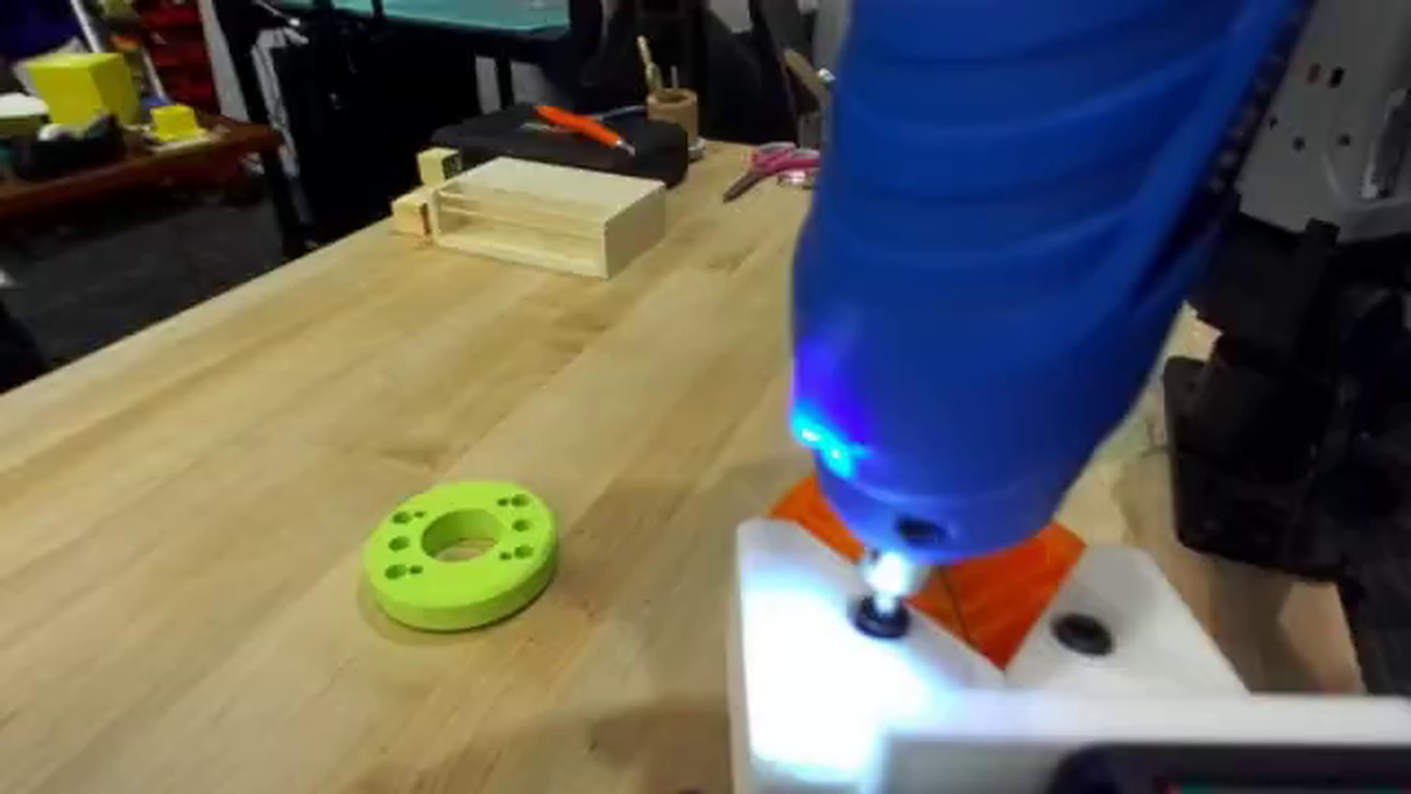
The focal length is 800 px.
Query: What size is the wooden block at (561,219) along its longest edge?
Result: I'd say 21.1 cm.
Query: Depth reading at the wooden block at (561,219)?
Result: Roughly 68.7 cm from the viewpoint.
